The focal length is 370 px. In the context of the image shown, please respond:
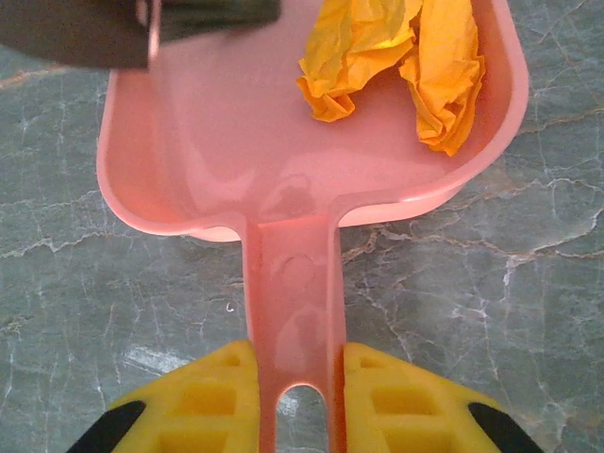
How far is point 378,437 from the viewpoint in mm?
55

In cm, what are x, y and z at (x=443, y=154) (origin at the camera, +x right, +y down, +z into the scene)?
(4.9, -2.5, 13.2)

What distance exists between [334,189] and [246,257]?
52 millimetres

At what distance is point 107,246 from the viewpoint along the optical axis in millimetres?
156

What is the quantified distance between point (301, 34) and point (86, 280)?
0.139m

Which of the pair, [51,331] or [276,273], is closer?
[276,273]

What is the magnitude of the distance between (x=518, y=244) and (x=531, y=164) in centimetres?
2.9

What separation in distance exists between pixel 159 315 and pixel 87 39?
100 millimetres

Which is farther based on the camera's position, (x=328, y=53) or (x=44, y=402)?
(x=44, y=402)

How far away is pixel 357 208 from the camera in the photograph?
0.324ft

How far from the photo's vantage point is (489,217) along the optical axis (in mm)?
130

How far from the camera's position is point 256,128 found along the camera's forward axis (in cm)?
15.1

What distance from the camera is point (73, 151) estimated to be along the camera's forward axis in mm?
166

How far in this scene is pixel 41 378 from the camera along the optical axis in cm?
15.4

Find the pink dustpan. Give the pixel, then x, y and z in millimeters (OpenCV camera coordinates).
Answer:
(179,179), at (-52, -18, 152)

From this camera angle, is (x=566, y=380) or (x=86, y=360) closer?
(x=566, y=380)

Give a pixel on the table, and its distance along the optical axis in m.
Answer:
(491,311), 0.126 m

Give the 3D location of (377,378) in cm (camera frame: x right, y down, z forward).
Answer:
(1.4, 3.0, 7.2)

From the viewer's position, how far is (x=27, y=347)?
0.514 ft
